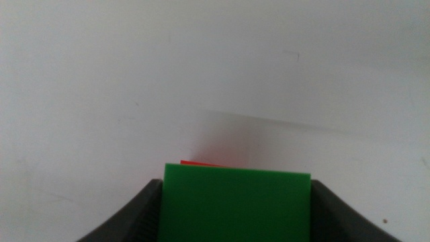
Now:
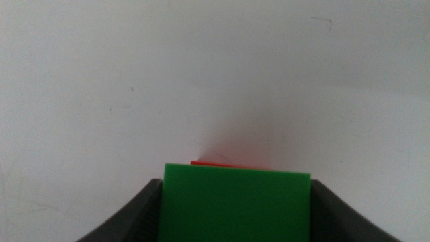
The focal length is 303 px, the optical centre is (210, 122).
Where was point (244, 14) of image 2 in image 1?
[230, 46]
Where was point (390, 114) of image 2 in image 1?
[345, 130]
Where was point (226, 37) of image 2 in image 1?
[214, 64]
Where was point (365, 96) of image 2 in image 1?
[325, 115]
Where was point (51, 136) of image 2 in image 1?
[68, 140]
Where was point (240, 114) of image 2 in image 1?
[223, 126]
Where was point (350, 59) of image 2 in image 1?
[314, 85]
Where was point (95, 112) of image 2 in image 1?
[105, 122]
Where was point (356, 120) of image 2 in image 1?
[317, 134]
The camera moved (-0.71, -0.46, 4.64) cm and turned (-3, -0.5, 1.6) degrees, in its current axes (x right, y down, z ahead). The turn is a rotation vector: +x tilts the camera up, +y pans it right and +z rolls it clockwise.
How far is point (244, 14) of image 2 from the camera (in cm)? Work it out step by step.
Match in image 1: (230, 46)
Lens distortion: small
Corrected for the turn = (230, 46) rotated by (3, 0.5, -1.6) degrees = (231, 28)
Shift in y = 28 - 14 = 14 px
Pixels from centre = 28 - 122 = -94 px
Depth = (focal length * move down - pixels from centre * move ahead) / shift = (303 * (-0.46) - (-94) * 4.64) / 14 = (-139.38 - (-436.16)) / 14 = 296.78 / 14 = 21.2 cm
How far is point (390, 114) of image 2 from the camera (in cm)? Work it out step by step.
Match in image 1: (345, 130)
Lens distortion: small
Corrected for the turn = (345, 130) rotated by (3, 0.5, -1.6) degrees = (348, 110)
Shift in x = 348 - 390 = -42 px
Pixels from centre = 348 - 210 = 138 px
Depth = (focal length * move right - pixels from centre * move ahead) / shift = (303 * (-0.71) - 138 * 4.64) / (-42) = (-215.13 - 640.32) / (-42) = -855.45 / (-42) = 20.4 cm
